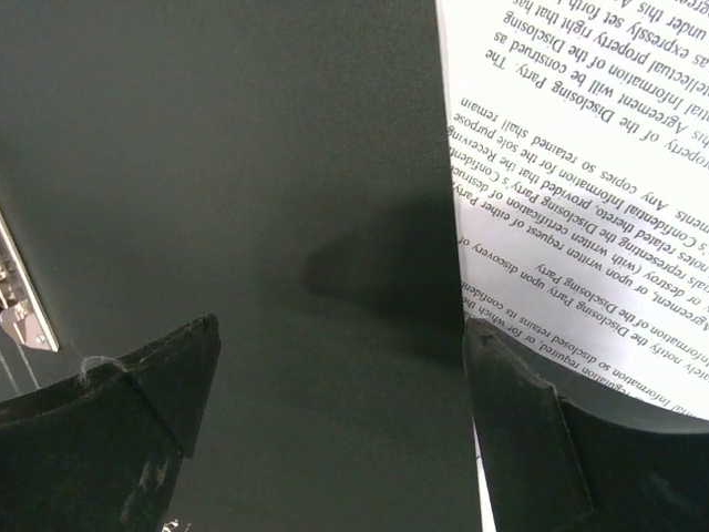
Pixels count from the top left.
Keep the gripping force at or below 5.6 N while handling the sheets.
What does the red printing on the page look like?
The printing on the page is black, not red, and it appears upside down as lines of text.
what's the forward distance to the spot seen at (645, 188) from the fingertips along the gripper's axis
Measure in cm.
0.8 cm
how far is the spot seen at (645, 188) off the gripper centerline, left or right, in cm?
Right: 7.8 cm
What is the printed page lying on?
The printed page is lying on a dark, flat surface.
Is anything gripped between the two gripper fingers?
No, the fingers are apart and nothing is gripped between them.
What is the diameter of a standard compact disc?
A standard compact disc is 12 centimetres in diameter.
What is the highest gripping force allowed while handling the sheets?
The highest gripping force allowed is 5.6 N.
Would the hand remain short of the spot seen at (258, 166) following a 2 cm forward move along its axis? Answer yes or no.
Yes
